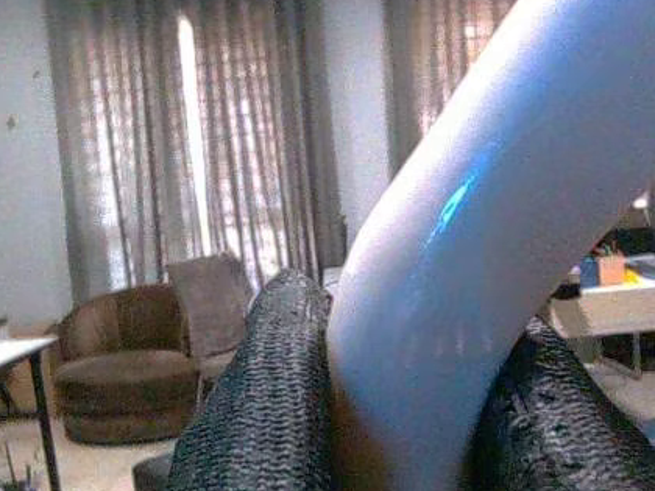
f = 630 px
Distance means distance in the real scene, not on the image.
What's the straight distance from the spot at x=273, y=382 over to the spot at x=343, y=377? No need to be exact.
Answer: ~10 mm.
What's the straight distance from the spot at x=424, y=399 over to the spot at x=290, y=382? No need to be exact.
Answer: ~15 mm.
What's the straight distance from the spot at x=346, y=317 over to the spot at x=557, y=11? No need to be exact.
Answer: ~41 mm.
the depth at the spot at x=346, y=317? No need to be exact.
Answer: ~73 mm.
